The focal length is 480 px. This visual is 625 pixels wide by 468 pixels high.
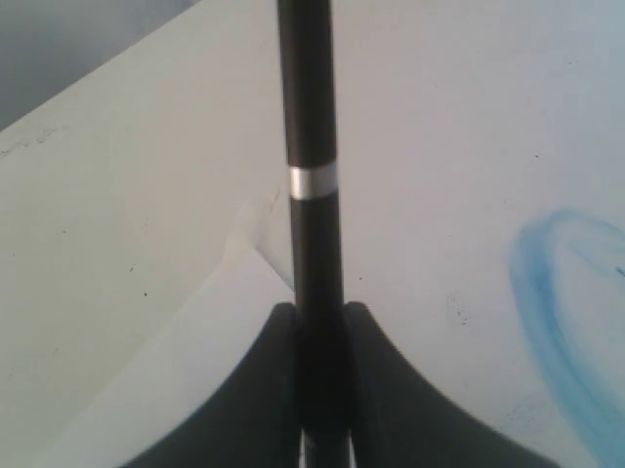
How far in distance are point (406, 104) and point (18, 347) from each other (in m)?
0.319

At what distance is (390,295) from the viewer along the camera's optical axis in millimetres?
257

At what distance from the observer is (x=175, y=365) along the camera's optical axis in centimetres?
29.5

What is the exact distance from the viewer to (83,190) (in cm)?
37.4

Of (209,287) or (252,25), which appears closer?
(209,287)

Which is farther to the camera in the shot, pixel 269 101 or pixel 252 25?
pixel 252 25

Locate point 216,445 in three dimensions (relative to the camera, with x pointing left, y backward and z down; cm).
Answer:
(1.3, -6.5, 3.1)

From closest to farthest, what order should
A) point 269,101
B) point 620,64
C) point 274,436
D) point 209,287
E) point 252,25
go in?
1. point 274,436
2. point 620,64
3. point 209,287
4. point 269,101
5. point 252,25

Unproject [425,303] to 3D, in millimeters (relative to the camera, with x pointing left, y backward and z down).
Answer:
(-59, -249, 47)

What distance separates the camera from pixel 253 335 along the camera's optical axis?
0.281 m

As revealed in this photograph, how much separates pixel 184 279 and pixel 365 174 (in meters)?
0.135

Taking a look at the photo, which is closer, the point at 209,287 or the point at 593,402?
the point at 593,402

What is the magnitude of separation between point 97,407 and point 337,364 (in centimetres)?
26.8

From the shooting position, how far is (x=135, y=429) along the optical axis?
0.958 feet

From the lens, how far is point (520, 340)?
228 mm

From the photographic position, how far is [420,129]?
0.921ft

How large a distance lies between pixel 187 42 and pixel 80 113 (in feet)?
0.360

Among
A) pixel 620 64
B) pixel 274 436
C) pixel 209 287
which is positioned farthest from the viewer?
pixel 209 287

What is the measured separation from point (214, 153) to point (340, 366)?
25.8 centimetres

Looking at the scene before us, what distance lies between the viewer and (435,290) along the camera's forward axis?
0.250 metres

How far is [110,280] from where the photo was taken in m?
0.336

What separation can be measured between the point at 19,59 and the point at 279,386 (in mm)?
505

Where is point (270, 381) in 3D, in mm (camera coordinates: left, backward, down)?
(7, -83, 29)
